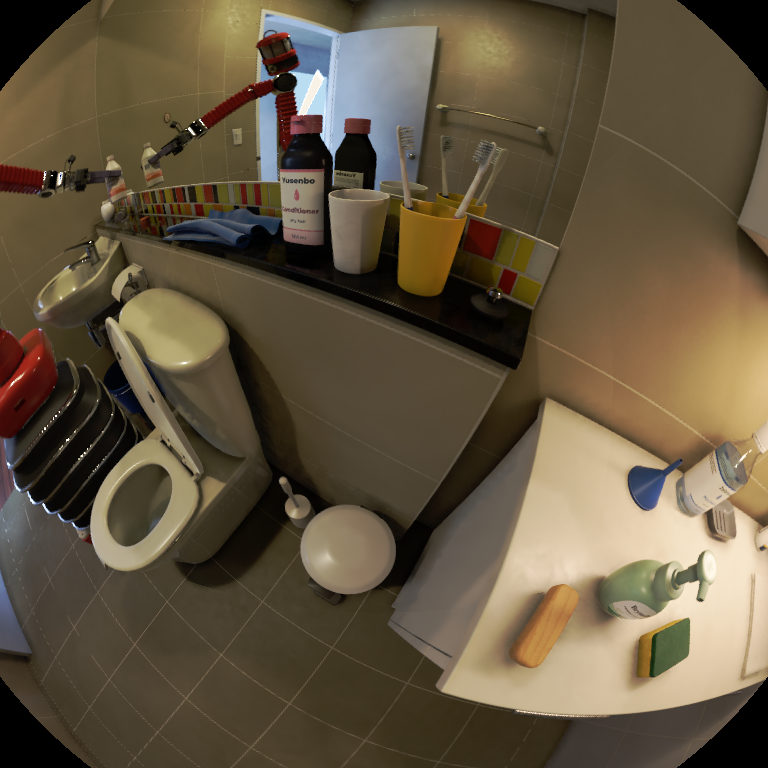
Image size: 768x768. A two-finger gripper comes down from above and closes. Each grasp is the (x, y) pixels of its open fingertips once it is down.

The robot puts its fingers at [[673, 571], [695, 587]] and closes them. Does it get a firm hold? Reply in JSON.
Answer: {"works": true}

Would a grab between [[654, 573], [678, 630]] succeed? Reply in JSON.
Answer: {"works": false, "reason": "slips"}

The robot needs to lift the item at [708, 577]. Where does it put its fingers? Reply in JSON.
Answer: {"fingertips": [[672, 573], [695, 592]]}

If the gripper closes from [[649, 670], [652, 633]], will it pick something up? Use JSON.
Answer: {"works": false, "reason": "too_narrow"}

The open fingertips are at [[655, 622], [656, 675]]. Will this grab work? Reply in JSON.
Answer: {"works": true}

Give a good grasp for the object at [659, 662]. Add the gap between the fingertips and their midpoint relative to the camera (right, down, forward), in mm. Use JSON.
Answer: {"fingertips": [[637, 683], [648, 625]], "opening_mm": 84, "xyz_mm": [327, 340, 136]}

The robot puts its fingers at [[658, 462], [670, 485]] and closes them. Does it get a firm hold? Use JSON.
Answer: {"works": true}

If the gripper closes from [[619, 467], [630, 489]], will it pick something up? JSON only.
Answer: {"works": false, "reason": "misses"}

